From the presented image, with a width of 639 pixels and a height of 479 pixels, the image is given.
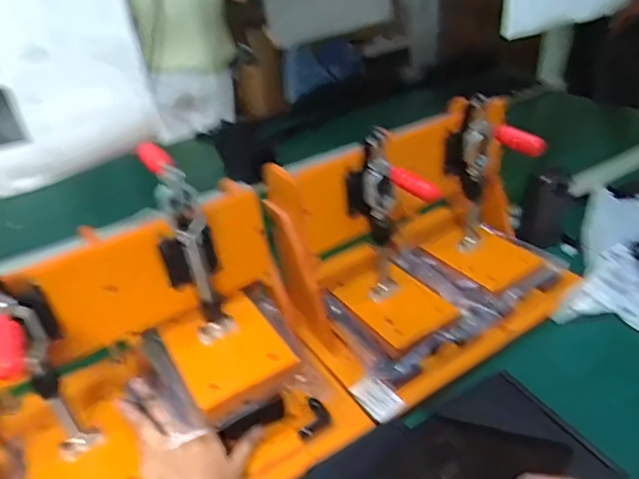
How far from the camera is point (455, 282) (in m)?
0.647

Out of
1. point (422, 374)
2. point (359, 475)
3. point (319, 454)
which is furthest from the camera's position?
point (422, 374)

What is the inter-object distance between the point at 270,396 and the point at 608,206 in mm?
624

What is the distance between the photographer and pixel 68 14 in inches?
17.15

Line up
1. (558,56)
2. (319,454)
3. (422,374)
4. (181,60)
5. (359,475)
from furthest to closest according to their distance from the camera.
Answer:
1. (181,60)
2. (558,56)
3. (422,374)
4. (319,454)
5. (359,475)

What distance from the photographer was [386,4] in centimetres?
114.6

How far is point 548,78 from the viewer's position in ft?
4.469

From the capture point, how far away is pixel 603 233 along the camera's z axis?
0.736 m

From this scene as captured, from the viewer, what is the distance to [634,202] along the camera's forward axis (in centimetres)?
78.3

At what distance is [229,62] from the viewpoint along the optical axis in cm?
215.9

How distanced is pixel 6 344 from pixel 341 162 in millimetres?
364

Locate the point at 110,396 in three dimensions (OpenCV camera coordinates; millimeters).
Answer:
(-240, 180, 566)

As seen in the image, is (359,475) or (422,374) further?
(422,374)

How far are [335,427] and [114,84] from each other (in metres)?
0.418

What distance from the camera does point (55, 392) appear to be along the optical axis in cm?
45.7

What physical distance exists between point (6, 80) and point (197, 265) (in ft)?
0.765

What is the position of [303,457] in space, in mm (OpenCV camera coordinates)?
(-17, 226, 513)

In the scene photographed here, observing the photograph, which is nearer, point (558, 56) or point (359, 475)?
point (359, 475)

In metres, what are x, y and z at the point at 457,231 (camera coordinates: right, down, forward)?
(0.197, -0.012, 0.707)

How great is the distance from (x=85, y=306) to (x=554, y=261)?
0.597 m

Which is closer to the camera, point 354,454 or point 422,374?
point 354,454

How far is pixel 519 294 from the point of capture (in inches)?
25.38

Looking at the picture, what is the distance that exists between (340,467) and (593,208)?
22.68 inches
